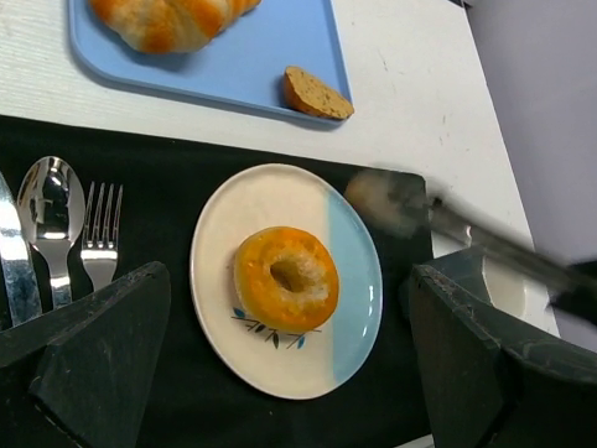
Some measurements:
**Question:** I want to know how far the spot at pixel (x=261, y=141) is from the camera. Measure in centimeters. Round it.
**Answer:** 48 centimeters

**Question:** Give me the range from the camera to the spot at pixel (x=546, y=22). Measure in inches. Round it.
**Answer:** 32 inches

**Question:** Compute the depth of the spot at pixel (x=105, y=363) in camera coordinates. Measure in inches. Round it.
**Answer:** 4 inches

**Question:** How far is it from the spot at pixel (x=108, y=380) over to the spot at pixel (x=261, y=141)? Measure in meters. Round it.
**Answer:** 0.39 meters

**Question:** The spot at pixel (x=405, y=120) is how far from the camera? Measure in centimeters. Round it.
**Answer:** 65 centimeters

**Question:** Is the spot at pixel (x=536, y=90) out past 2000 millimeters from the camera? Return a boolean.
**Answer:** False

